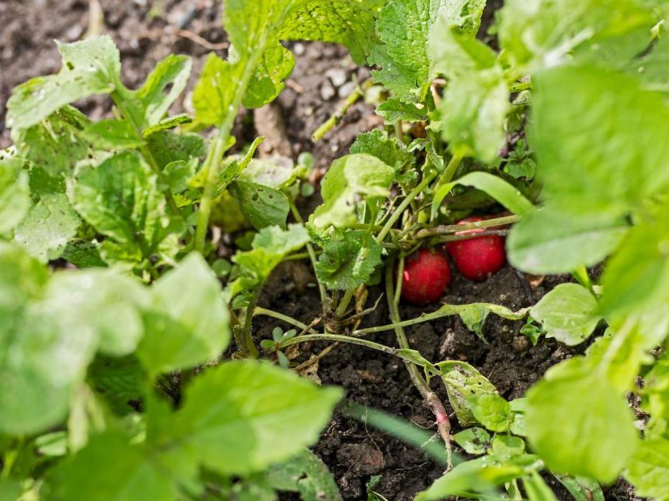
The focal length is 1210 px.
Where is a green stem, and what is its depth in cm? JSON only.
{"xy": [222, 147], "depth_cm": 47.2}
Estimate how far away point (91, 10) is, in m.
0.697
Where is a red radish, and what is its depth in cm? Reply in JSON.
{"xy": [477, 253], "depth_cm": 56.8}
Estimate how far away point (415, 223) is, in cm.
55.8
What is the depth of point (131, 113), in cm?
46.9
